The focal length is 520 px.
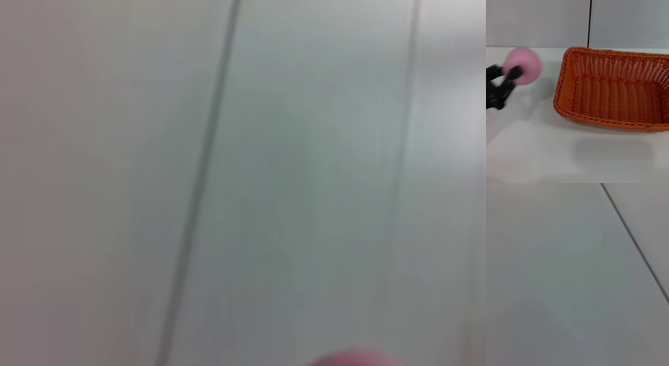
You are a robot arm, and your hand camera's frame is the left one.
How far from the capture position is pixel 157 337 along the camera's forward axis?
0.292 metres

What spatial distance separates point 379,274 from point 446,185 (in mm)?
156

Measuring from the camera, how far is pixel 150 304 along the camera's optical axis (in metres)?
0.291

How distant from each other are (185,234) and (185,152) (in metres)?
0.050

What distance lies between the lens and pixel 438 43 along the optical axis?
55.3 centimetres

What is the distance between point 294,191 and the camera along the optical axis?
1.249 ft

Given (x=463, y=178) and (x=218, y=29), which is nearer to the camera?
(x=218, y=29)

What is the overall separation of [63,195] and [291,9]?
22.9cm

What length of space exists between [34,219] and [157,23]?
138mm

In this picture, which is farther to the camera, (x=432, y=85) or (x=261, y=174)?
(x=432, y=85)

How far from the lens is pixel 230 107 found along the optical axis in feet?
1.130

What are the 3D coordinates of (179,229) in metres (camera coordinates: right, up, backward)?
(-0.038, -0.027, -0.308)

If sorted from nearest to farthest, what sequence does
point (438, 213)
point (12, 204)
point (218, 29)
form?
point (12, 204), point (218, 29), point (438, 213)

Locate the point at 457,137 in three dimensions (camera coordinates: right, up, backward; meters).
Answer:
(0.231, 0.049, -0.569)

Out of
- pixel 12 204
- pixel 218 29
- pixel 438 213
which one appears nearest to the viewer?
pixel 12 204

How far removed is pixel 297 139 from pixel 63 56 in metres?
0.181

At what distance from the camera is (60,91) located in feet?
0.878

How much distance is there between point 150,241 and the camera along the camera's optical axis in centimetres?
29.4

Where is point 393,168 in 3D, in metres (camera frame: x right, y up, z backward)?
(0.137, 0.013, -0.476)

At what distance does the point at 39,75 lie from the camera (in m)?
0.262

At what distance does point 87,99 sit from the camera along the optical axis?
0.277 meters

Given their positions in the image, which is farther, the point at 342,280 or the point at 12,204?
the point at 342,280

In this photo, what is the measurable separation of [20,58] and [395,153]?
33.6 cm
